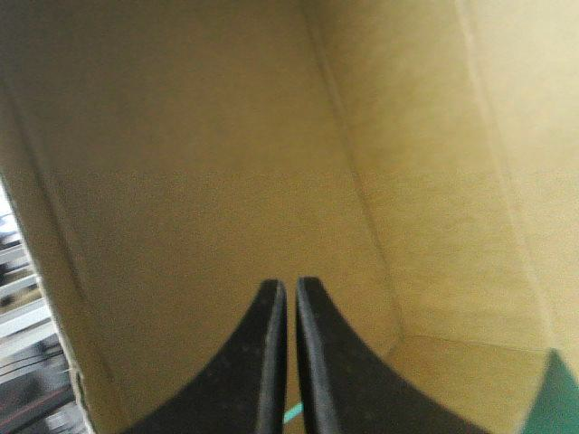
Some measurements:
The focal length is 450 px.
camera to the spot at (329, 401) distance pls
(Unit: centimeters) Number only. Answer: 6.6
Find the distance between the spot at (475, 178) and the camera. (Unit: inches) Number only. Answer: 9.8
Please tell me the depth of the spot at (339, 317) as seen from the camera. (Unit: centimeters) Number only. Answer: 9.4
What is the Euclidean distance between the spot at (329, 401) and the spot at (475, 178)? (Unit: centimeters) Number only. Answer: 21.1
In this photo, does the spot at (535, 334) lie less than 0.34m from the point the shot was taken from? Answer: yes
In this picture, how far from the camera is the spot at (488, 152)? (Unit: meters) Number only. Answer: 0.239
